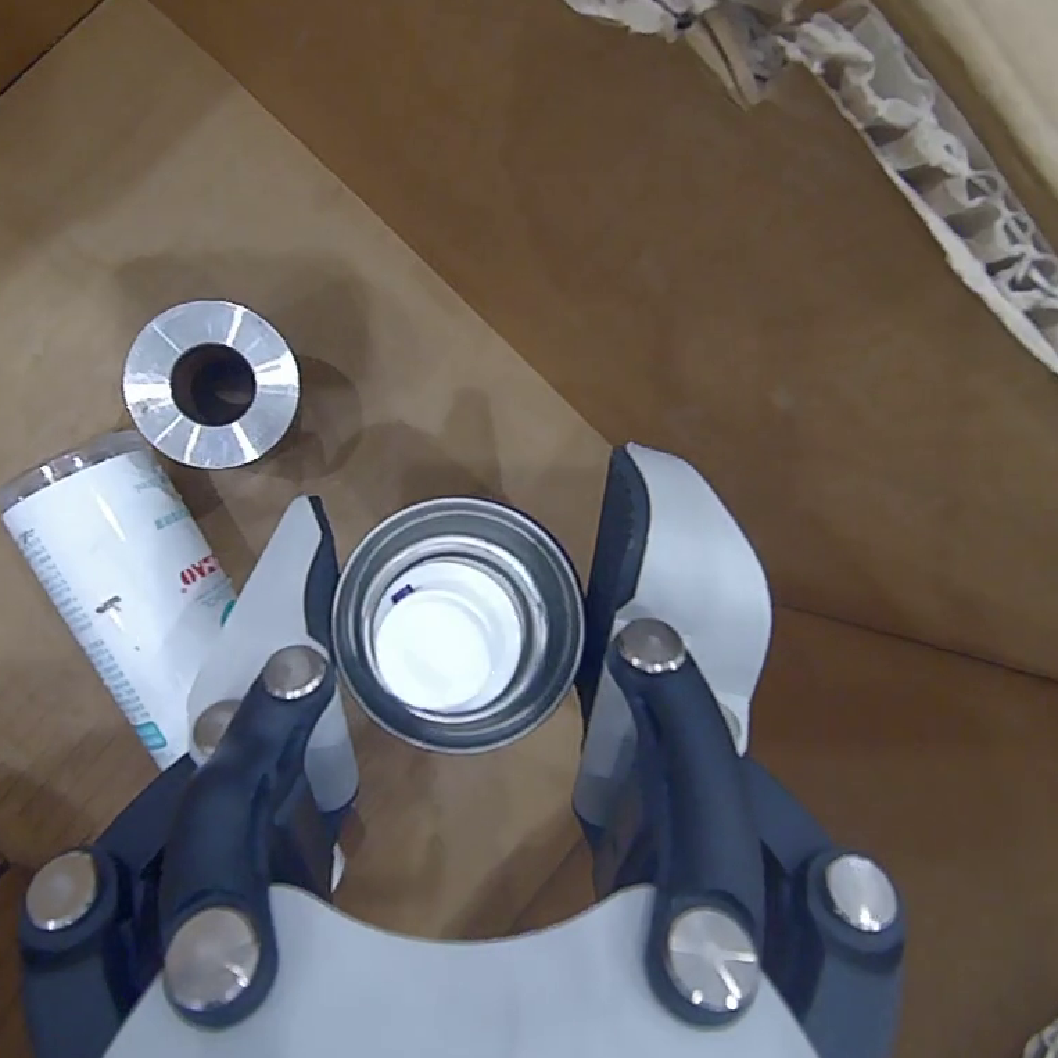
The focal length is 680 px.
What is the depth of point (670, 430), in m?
0.191
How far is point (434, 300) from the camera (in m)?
0.219
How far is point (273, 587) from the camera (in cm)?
10.3
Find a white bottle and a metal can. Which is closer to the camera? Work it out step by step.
White bottle: pixel (117, 549), depth ≈ 17.0 cm
Metal can: pixel (455, 637), depth ≈ 10.3 cm
Compare the depths: 10.3 < 17.0
Answer: metal can
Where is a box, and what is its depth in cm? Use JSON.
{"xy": [11, 51], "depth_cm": 17.7}
